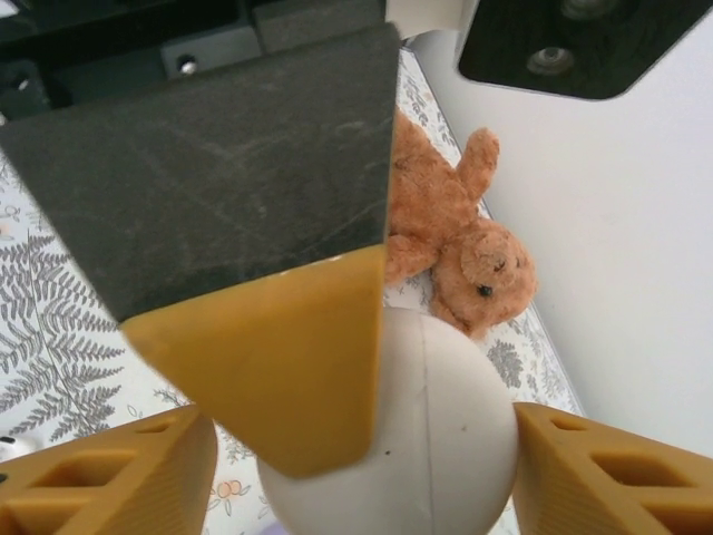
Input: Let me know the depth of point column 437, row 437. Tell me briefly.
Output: Roughly 3.0 in from the viewpoint.
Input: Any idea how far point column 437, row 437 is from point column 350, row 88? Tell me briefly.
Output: Best guess: 2.3 in.
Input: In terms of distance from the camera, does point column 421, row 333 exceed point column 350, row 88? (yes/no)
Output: Yes
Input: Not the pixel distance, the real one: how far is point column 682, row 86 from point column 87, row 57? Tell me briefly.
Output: Looks like 24.8 in.
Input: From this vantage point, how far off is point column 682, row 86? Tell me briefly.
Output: Roughly 20.0 in.
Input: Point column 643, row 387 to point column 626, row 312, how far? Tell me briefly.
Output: Roughly 3.8 in in a straight line.
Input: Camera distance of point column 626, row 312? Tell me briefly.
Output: It's 22.3 in away.
